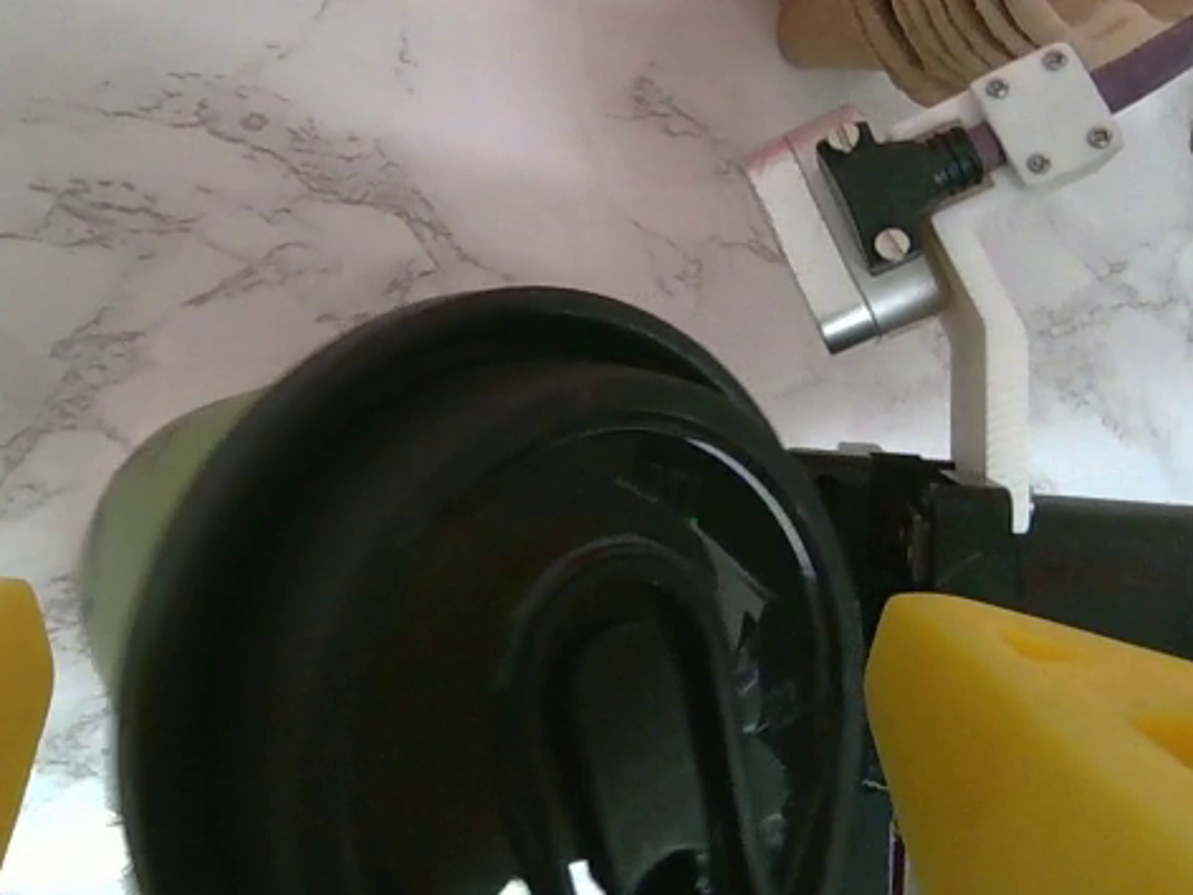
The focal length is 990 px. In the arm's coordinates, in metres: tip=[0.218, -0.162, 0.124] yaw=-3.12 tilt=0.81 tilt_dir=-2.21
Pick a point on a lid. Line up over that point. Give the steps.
Lid: pixel (491, 661)
Where the gripper would land: (155, 527)
Error right in the picture: about -0.004 m
Error up in the picture: about 0.001 m
Picture right, in the arm's axes = (cos(yaw), sin(yaw)) = (cos(-3.12), sin(-3.12)) = (-1.000, -0.022)
Picture up, in the arm's axes = (-sin(yaw), cos(yaw)) = (0.022, -1.000)
Move = error right * picture right + error up * picture up = -0.004 * (-1.000, -0.022) + 0.001 * (0.022, -1.000) = (0.004, -0.001) m
Goal = tip + move = (0.218, -0.162) + (0.004, -0.001) = (0.222, -0.163) m
Length of the move = sqrt(0.004^2 + (-0.001)^2) = 0.004 m
Already lined up (within 0.02 m)? 0.004 < 0.02, so yes
